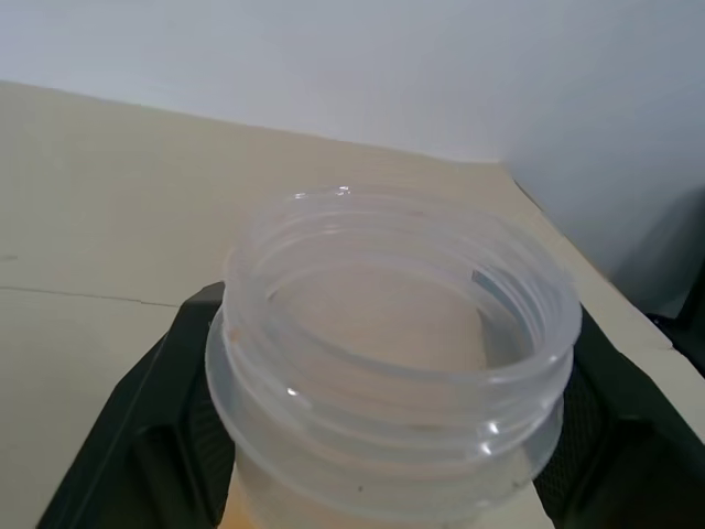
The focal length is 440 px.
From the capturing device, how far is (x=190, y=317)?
0.230 ft

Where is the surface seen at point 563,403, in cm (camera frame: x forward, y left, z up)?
(6.8, -3.4, -2.2)

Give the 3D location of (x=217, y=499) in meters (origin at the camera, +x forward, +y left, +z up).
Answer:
(0.066, 0.020, -0.036)

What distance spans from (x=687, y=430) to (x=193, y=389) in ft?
0.226

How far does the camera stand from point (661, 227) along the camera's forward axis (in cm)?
80.9

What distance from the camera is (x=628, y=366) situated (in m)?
0.066

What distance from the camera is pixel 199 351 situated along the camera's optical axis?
0.212 ft

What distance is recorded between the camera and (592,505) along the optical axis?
2.60 inches

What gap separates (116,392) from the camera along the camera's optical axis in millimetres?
59

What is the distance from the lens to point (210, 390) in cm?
6.2

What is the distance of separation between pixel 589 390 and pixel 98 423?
0.070m

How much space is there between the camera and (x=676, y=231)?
0.814 meters

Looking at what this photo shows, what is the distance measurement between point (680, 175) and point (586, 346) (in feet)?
3.032

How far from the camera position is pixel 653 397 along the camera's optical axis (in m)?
0.063

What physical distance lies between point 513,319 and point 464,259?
14mm

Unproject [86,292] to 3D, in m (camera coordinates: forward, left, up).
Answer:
(0.261, 0.158, -0.017)
